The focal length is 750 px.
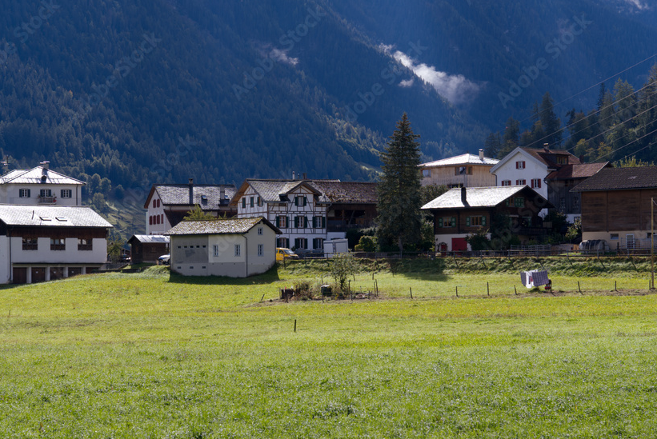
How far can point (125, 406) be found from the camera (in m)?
19.3

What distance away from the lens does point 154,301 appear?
60.4 meters

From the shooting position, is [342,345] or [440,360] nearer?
[440,360]

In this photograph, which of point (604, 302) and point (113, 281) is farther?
point (113, 281)

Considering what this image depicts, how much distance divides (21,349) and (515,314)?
25.4 metres

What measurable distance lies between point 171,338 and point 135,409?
48.0 ft

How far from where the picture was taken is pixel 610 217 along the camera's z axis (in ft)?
256

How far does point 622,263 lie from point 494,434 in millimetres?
53922

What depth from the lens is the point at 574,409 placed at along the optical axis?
18.8 m

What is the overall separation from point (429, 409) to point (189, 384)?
7178 millimetres

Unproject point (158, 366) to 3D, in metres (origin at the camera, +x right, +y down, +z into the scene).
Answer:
(-5.63, 4.87, 24.76)

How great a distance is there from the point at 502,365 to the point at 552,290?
3361 centimetres

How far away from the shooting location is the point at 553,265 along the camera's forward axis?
69.0 metres

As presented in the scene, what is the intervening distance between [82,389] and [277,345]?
989cm

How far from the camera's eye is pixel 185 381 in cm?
2204

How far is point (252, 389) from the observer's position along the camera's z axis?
21.1 metres

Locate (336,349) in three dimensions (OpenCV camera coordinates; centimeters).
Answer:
(30, 489, 2829)

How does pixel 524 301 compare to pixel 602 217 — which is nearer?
pixel 524 301

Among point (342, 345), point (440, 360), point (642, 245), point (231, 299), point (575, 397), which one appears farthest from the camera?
point (642, 245)

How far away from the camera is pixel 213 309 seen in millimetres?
51506

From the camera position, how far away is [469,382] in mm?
21349

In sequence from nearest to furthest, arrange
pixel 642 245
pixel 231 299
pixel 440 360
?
1. pixel 440 360
2. pixel 231 299
3. pixel 642 245

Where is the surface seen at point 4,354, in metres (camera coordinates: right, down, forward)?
(-12.02, 5.02, 27.76)
